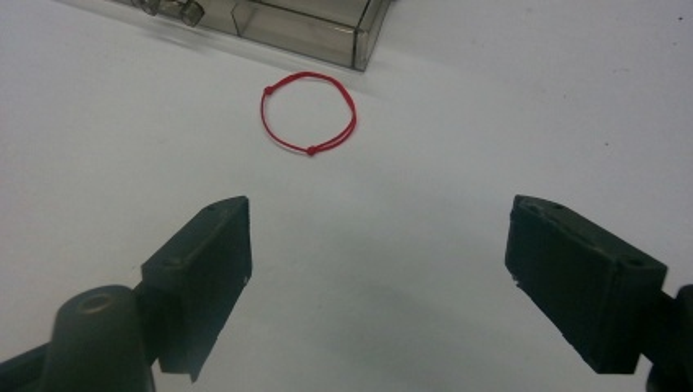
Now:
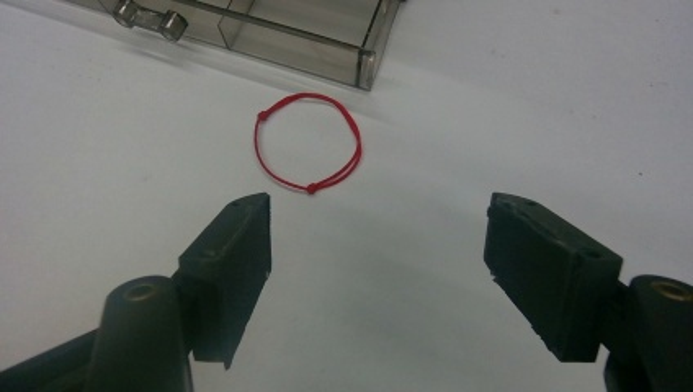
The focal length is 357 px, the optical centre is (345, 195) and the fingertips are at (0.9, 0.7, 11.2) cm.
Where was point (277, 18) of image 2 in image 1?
[281, 3]
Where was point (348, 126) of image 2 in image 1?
[344, 101]
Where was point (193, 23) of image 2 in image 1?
[209, 13]
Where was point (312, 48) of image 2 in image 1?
[314, 35]
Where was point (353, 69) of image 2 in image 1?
[350, 52]
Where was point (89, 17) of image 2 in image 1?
[117, 9]
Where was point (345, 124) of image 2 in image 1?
[342, 99]
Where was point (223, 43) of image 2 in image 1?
[234, 30]
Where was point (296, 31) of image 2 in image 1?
[299, 15]
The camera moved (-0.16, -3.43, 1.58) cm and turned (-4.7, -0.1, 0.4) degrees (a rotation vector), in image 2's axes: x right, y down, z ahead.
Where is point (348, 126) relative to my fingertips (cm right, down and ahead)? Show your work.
Same point in image 1: (344, 101)
Lens distortion: small
With the camera's turn undone = (344, 101) rotated by (4.7, 0.1, -0.4) degrees = (344, 69)
Parallax in y = 69 − 126 = -57 px
Pixels from centre = 69 − 195 = -126 px
Depth = (focal length × move down − pixels from centre × move ahead) / parallax = (357 × (-3.43) − (-126) × 1.58) / (-57) = (-1224.51 − (-199.08)) / (-57) = -1025.43 / (-57) = 18.0 cm
Right of the camera = (x − centre x) × depth / focal length = (348 − 345) × 18.0 / 357 = 0.2 cm
Down from the camera = (y − centre y) × depth / focal length = (126 − 195) × 18.0 / 357 = -3.5 cm
Offset = (right, down, depth) − fingertips = (0.2, -3.5, 18.0) − (0.9, 0.7, 11.2) = (-0.7, -4.2, 6.8) cm
Between the fingers? no
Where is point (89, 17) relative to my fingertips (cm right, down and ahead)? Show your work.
Same point in image 1: (117, 9)
Lens distortion: small
With the camera's turn undone = (117, 9) rotated by (4.7, 0.1, -0.4) degrees = (105, -28)
Parallax in y = -28 − 17 = -45 px
Pixels from centre = -28 − 195 = -223 px
Depth = (focal length × move down − pixels from centre × move ahead) / parallax = (357 × (-3.43) − (-223) × 1.58) / (-45) = (-1224.51 − (-352.34)) / (-45) = -872.17 / (-45) = 19.4 cm
Right of the camera ≈ -14.2 cm
Down from the camera ≈ -9.9 cm
Offset = (right, down, depth) − fingertips = (-14.2, -9.9, 19.4) − (0.9, 0.7, 11.2) = (-15.1, -10.6, 8.2) cm
Between the fingers? no
